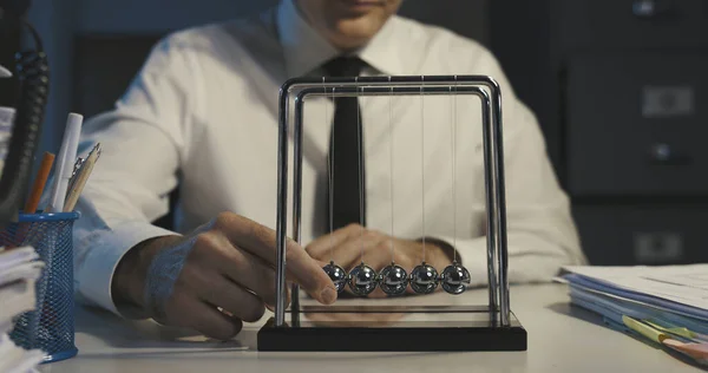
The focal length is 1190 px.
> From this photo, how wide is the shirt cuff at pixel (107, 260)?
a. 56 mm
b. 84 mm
b.
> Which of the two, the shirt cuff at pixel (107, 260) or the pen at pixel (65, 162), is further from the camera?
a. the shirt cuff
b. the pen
a.
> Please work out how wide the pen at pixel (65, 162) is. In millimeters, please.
10 mm.
